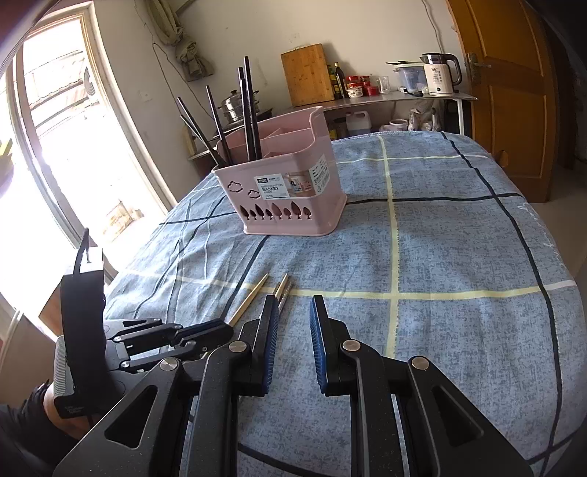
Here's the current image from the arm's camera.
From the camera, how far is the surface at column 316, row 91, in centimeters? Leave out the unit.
125.0
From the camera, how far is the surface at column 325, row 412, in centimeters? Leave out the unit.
12.7
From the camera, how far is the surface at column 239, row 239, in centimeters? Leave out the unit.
32.7
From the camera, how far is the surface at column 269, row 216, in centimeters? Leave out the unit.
30.0
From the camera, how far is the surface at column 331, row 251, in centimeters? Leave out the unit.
24.9
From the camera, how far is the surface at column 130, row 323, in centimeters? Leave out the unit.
17.4
